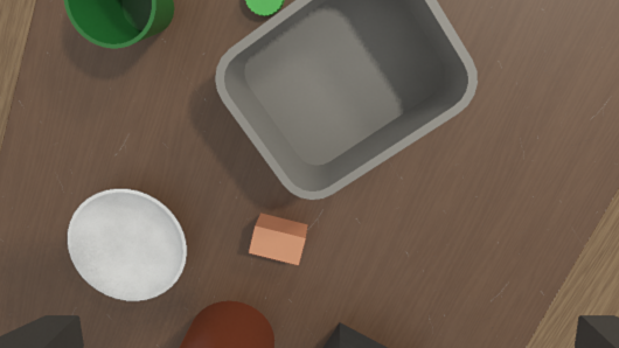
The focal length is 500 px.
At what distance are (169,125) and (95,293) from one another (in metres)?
0.196

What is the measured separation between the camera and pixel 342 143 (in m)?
0.461

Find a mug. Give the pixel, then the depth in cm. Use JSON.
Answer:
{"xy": [228, 336], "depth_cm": 45.3}

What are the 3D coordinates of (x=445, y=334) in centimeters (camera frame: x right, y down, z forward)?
(13.7, 16.2, 50.9)

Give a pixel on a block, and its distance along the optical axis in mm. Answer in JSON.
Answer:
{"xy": [278, 238], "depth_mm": 455}

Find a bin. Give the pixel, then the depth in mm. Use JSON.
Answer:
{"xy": [347, 76], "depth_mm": 445}

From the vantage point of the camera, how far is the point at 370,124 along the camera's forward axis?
455 mm

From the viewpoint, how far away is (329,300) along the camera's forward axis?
50.6cm

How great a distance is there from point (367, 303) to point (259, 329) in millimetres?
109

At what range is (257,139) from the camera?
37.8 cm

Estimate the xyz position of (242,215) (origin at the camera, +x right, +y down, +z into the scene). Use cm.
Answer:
(-6.5, 4.0, 48.7)

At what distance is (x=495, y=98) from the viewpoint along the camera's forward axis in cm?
44.6

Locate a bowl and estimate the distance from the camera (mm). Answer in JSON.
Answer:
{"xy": [126, 244], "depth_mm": 497}

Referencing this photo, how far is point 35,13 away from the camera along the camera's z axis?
17.65 inches

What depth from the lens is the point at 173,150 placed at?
1.555 feet

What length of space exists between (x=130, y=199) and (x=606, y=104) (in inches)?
17.39

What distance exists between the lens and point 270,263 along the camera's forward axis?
0.499 m

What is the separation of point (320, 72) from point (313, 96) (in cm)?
2.2

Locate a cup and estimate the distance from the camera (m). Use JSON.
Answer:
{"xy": [116, 1], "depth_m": 0.430}
